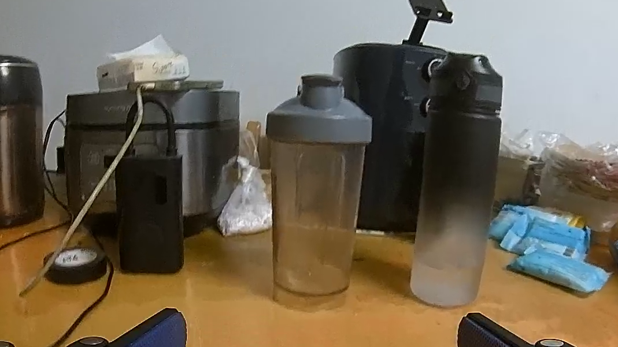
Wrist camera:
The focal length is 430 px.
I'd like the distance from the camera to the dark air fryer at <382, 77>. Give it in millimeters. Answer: 616 mm
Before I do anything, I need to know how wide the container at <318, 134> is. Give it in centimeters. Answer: 7.8 cm
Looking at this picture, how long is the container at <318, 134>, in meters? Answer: 0.207 m
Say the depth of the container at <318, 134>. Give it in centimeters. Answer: 34.7 cm
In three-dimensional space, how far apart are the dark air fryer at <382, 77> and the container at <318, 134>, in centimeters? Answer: 31.8 cm
